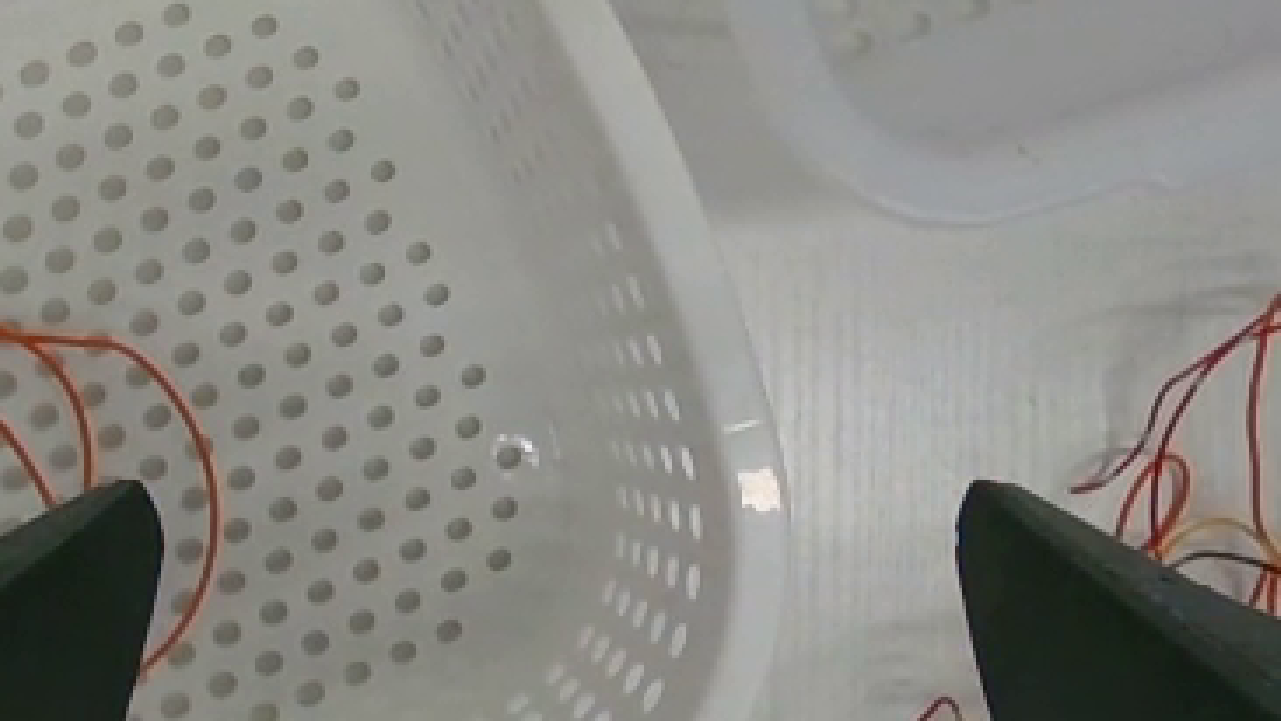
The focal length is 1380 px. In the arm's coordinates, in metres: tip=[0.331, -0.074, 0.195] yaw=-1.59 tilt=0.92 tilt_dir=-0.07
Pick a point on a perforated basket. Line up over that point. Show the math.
Perforated basket: at (134, 5)
Going straight down, the gripper lands at: (516, 457)
Offset right in the image ≈ -0.089 m
Offset up in the image ≈ 0.107 m
Image right, in the arm's axes = (cos(yaw), sin(yaw)) = (cos(-1.59), sin(-1.59)) = (-0.019, -1.000)
Image up, in the arm's axes = (-sin(yaw), cos(yaw)) = (1.000, -0.019)
Move = offset right × image right + offset up × image up = -0.089 × (-0.019, -1.000) + 0.107 × (1.000, -0.019) = (0.109, 0.087) m
New position = tip + move = (0.331, -0.074) + (0.109, 0.087) = (0.440, 0.013) m
Length of the move = √(0.109² + 0.087²) = 0.139 m
Lined up before the move (within 0.02 m)? 0.139 ≥ 0.02, so no
